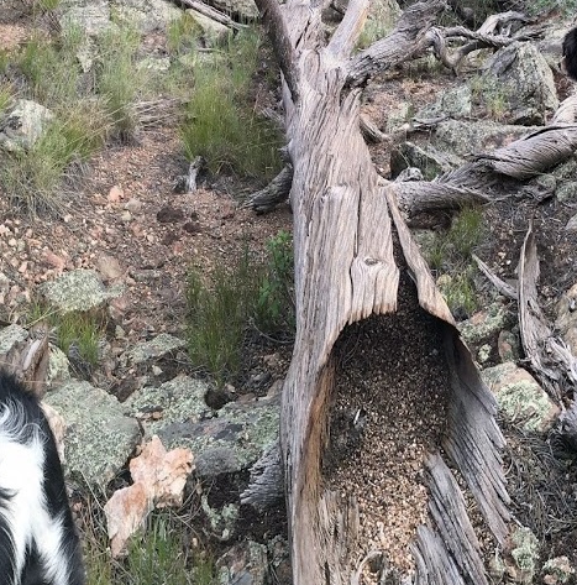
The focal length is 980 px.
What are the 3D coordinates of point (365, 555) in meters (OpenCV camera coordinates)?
(0.26, 0.89, 3.39)

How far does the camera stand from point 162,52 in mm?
7370

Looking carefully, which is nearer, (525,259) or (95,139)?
(525,259)

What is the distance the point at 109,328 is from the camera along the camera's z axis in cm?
491

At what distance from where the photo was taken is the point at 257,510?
3.75 metres

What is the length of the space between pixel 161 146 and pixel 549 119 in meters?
2.44

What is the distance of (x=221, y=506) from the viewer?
3.82 meters

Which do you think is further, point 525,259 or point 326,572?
point 525,259

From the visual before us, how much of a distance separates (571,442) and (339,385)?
0.89 metres

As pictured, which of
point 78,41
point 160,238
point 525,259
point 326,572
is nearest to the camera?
point 326,572

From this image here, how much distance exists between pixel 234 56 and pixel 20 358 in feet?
13.9

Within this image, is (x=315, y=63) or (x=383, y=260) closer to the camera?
(x=383, y=260)

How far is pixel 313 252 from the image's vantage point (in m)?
4.19

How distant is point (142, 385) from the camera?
179 inches

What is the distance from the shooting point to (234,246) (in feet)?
18.1

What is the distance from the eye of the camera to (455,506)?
3.50 metres

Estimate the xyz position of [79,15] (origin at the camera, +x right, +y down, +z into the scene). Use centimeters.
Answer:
(-158, -210, 726)

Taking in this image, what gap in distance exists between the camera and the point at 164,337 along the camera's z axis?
4.84 metres

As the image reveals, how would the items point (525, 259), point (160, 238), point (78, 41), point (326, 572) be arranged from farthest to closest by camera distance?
point (78, 41) > point (160, 238) > point (525, 259) > point (326, 572)

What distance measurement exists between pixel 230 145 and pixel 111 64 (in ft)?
3.61

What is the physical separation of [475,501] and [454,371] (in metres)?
0.49

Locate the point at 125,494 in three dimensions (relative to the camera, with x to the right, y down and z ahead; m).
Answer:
(-0.63, 0.78, 3.78)

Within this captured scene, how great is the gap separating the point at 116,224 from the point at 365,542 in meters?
2.77
